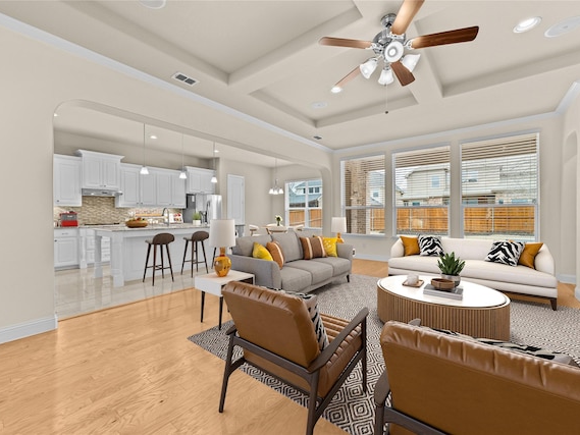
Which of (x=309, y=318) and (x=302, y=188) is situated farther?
(x=302, y=188)

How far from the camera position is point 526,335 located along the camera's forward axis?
2.82m

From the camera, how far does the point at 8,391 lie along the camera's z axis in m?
1.86

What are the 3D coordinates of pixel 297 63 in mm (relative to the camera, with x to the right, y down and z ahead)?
(75, -1756, 3193)

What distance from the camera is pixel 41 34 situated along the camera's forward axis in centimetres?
263

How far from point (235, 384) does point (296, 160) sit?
5.07 metres

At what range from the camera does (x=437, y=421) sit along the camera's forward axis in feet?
3.05

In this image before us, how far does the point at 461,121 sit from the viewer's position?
5.41m

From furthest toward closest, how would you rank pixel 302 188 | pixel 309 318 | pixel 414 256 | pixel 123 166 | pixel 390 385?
1. pixel 302 188
2. pixel 123 166
3. pixel 414 256
4. pixel 309 318
5. pixel 390 385

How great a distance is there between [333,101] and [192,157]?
5263 millimetres

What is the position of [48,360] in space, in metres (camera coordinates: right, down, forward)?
(-1.99, 1.17, 2.25)

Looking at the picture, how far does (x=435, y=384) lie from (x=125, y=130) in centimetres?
687

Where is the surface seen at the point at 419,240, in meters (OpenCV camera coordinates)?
(2.28, 0.41, 5.02)

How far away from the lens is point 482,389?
792 millimetres

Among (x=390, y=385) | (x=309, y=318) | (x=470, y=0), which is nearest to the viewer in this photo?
(x=390, y=385)

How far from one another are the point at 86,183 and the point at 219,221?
4.96 m

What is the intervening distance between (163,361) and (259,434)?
44.2 inches

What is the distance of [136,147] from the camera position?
7.19m

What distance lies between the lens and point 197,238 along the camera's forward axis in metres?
5.09

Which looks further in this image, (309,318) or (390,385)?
(309,318)

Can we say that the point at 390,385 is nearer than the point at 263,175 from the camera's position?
Yes

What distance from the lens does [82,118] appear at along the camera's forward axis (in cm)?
518

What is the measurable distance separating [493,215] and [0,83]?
294 inches
